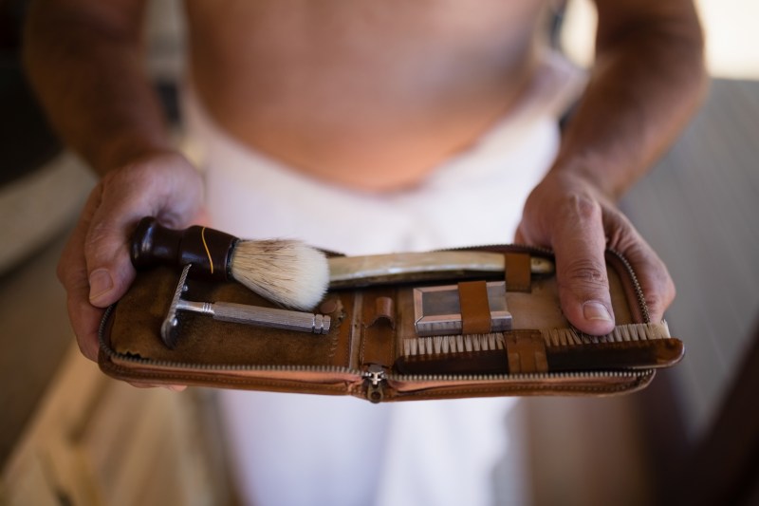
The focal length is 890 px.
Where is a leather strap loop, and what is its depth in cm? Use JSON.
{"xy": [474, 308], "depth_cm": 48.1}
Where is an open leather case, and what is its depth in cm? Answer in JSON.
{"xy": [393, 336], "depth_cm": 49.0}
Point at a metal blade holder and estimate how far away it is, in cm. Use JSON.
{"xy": [238, 315], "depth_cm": 47.9}
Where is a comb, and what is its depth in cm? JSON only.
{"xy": [552, 345], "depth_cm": 46.3}
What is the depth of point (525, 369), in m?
0.452
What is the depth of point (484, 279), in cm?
51.0
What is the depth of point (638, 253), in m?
0.519
